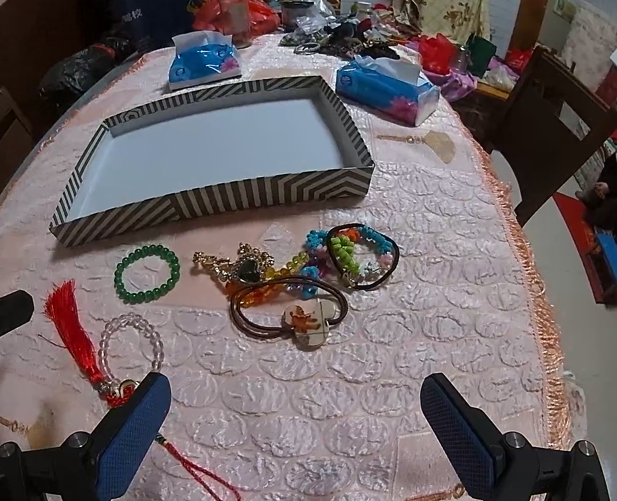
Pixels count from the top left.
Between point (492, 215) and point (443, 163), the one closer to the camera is point (492, 215).
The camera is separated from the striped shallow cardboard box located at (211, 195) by 9.6 in.
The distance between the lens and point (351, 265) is 8.8 in.
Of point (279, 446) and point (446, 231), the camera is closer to point (279, 446).
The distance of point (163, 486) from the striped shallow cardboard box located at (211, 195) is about 9.1 in.
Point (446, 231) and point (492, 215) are 3.0 in apart.
